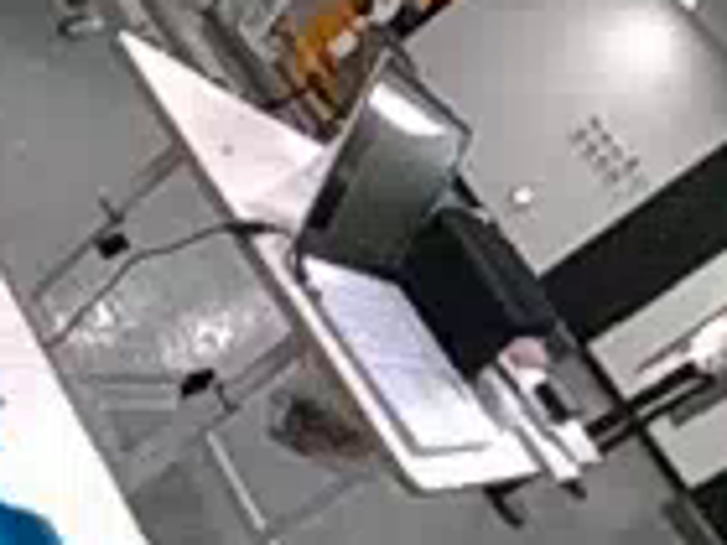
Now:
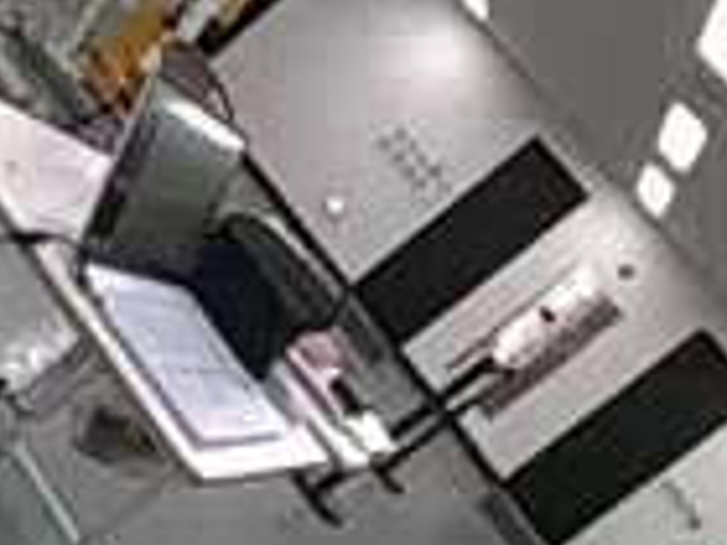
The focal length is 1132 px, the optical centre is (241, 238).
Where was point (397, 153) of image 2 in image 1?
[590, 144]
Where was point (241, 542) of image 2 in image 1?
[429, 541]
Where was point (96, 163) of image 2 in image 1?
[304, 151]
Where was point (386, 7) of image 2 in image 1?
out of view
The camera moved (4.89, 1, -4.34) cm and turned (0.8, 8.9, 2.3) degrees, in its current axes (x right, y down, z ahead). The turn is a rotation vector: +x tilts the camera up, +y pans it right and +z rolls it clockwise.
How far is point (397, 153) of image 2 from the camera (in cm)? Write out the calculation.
In image 1: (590, 144)
Lens distortion: small
Corrected for the turn = (590, 144) rotated by (-0.8, -8.9, -2.3) degrees = (401, 153)
Parallax in x = 401 - 397 = 4 px, too small to triangulate
Depth by eye ≈ 841.8 cm
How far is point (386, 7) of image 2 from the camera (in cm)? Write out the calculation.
In image 1: out of view, so can't triangulate
Depth by eye ≈ 833.2 cm
